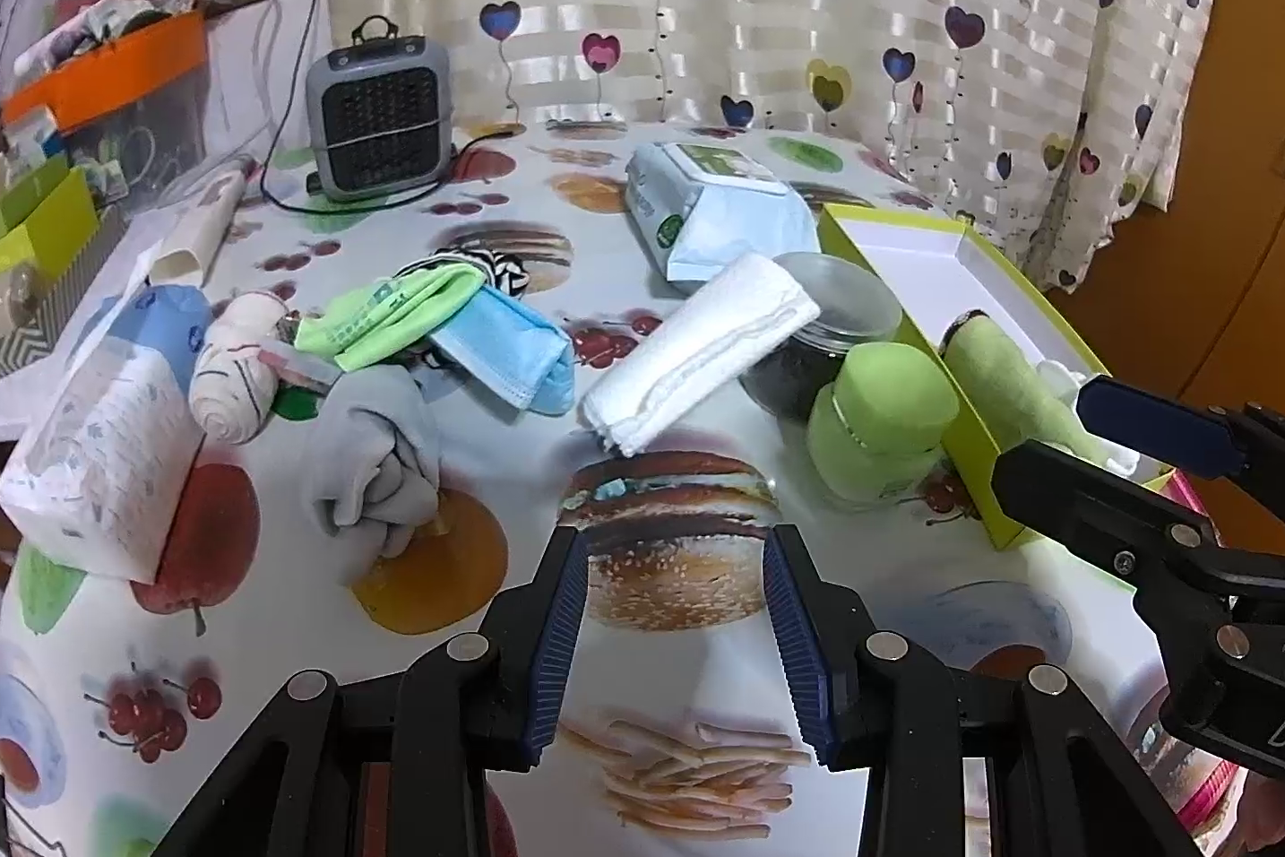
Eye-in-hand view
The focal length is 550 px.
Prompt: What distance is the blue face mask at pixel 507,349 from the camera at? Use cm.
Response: 21.0 centimeters.

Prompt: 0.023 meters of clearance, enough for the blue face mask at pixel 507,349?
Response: No.

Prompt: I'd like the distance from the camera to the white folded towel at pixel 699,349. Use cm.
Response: 22.0 centimeters.

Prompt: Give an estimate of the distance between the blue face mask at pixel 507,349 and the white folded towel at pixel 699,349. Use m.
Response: 0.076 meters.

